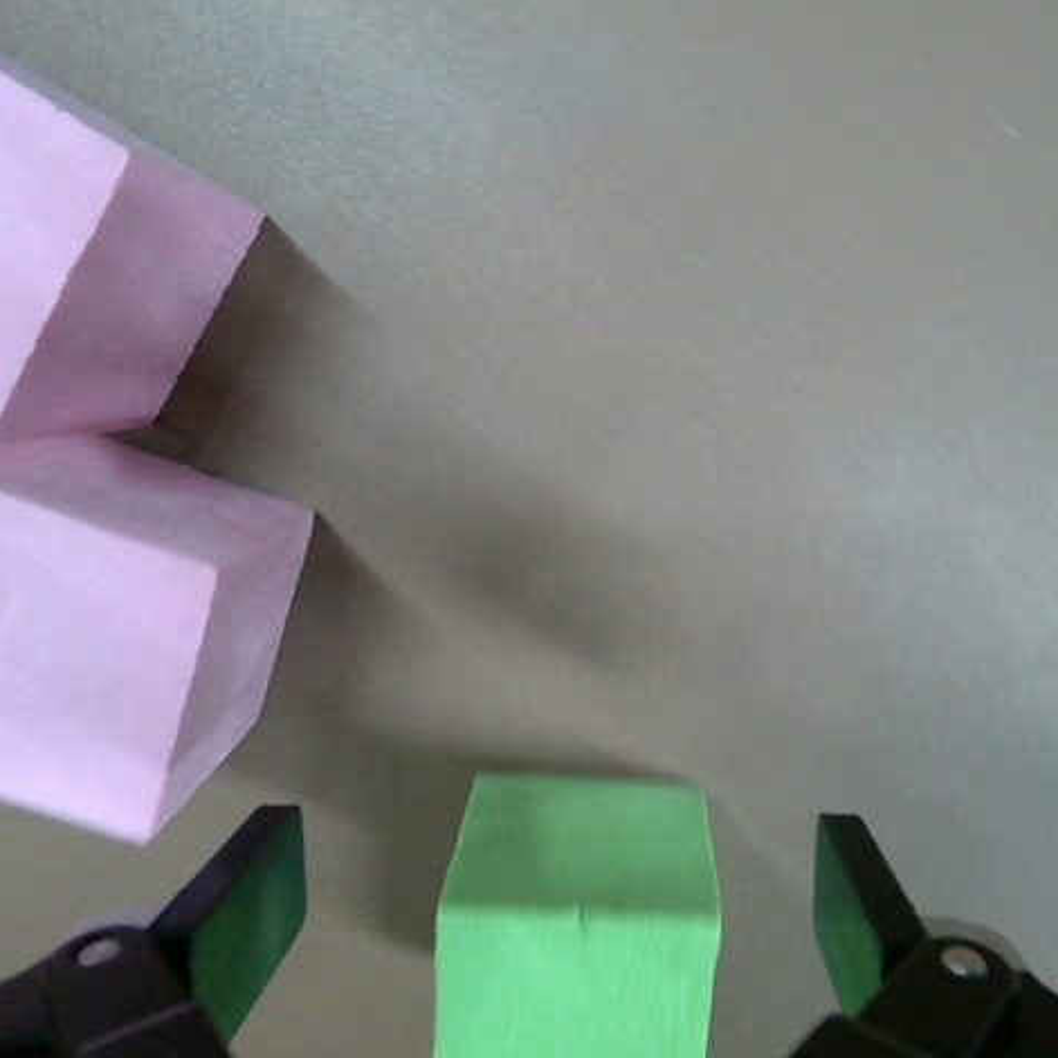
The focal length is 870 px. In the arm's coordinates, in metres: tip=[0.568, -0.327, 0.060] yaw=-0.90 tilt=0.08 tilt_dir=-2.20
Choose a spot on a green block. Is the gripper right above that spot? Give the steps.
Green block: pixel (578, 924)
Where the gripper would land: (571, 722)
Gap right in the picture ~ 0.003 m
Gap up in the picture ~ -0.020 m
Picture right, in the arm's axes = (cos(yaw), sin(yaw)) = (cos(-0.90), sin(-0.90)) = (0.622, -0.783)
Picture up, in the arm's axes = (-sin(yaw), cos(yaw)) = (0.783, 0.622)
Move = gap right * picture right + gap up * picture up = 0.003 * (0.622, -0.783) + (-0.020) * (0.783, 0.622) = (-0.014, -0.015) m
New position = tip + move = (0.568, -0.327) + (-0.014, -0.015) = (0.554, -0.342) m
Length of the move = sqrt((-0.014)**2 + (-0.015)**2) = 0.021 m
Lined up (within 0.02 m)? 0.021 >= 0.02, so no
